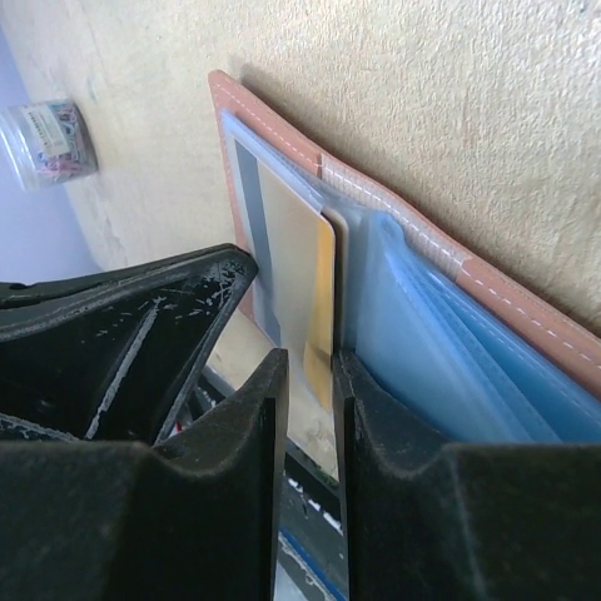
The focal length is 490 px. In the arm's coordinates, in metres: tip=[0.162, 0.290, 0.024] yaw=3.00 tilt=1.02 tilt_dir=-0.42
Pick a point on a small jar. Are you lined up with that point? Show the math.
Small jar: at (45, 137)
Where the gripper would land if lowered vertically: (322, 353)
Offset right in the picture ~ -0.305 m
Offset up in the picture ~ -0.011 m (measured parallel to the ground, though from here the point appears above the landing spot)
Picture right, in the arm's axes = (cos(yaw), sin(yaw)) = (cos(3.00), sin(3.00)) = (-0.990, 0.141)
Picture up, in the arm's axes = (-sin(yaw), cos(yaw)) = (-0.141, -0.990)
Move = offset right * picture right + offset up * picture up = -0.305 * (-0.990, 0.141) + (-0.011) * (-0.141, -0.990) = (0.304, -0.032) m
Target = tip + move = (0.162, 0.290) + (0.304, -0.032) = (0.466, 0.258) m
Distance to move = sqrt(0.304**2 + (-0.032)**2) = 0.306 m
Lined up (within 0.02 m)? 0.306 >= 0.02, so no
